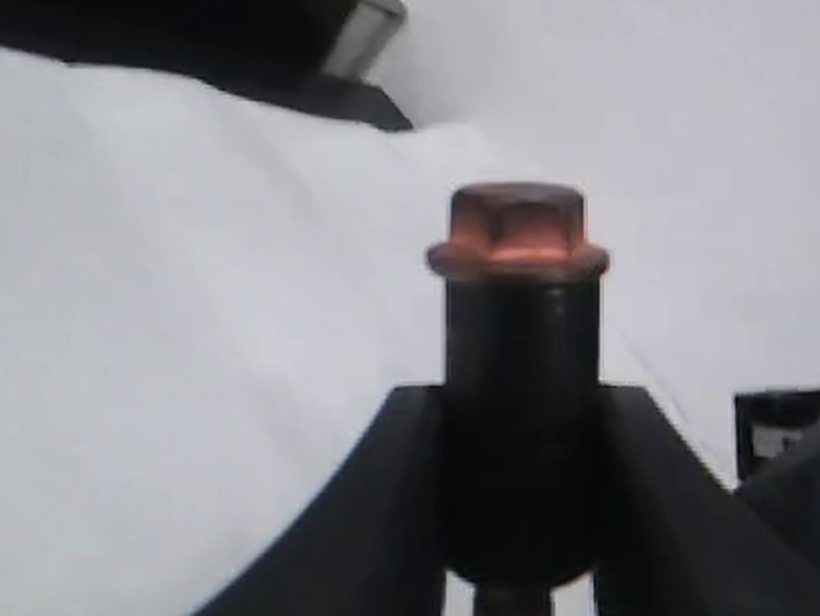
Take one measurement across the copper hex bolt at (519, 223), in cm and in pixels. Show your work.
Real size ≈ 1.1 cm
Endpoints: (519, 182), (519, 277)
Apparent size = 277 − 182 = 95 px
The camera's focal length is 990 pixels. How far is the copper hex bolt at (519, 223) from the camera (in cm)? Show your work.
Depth = focal length × real size / apparent size = 990 × 1.1 / 95 = 11.5 cm
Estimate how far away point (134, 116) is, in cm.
53.6
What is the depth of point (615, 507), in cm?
9.8
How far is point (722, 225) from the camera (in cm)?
73.0
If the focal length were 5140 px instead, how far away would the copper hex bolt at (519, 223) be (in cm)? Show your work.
Depth = focal length × real size / apparent size = 5140 × 1.1 / 95 = 59.5 cm
